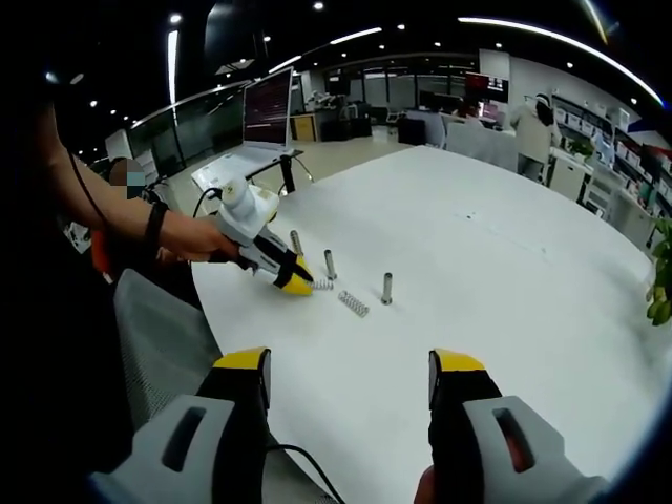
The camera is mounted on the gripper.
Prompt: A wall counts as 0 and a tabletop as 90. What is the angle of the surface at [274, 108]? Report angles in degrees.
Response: Approximately 13°

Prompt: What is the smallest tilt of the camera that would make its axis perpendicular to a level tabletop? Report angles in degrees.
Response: Approximately 51°

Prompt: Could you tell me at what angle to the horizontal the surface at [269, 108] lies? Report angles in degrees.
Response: Approximately 77°

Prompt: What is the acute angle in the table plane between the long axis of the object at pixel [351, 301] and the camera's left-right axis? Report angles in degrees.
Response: Approximately 51°

